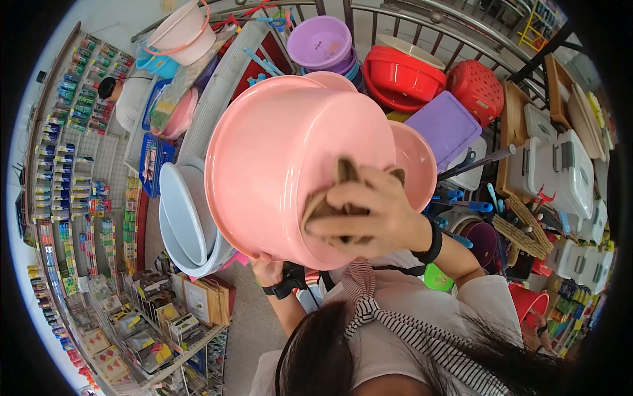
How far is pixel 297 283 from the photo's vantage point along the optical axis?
0.365m

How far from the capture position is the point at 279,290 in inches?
14.29

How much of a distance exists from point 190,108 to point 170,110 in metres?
0.132

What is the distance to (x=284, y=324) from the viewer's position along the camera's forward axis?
1.242ft

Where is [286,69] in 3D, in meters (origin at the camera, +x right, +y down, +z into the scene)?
(-0.211, -0.948, 1.296)

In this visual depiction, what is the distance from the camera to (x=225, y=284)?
141.6 cm

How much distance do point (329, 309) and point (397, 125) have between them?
59.2 cm

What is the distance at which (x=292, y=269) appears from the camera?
0.394 metres

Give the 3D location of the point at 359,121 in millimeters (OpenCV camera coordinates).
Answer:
(59, -96, 248)

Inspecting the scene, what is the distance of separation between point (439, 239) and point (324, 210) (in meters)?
0.171

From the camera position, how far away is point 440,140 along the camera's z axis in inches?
28.71

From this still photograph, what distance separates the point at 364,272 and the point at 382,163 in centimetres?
21.4

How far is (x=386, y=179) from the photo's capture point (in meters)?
0.205

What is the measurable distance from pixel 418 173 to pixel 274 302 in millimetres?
562

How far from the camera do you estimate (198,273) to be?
0.547 metres

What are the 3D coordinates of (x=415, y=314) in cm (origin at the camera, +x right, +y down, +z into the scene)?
(13.3, 15.8, 20.9)

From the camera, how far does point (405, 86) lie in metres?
0.711
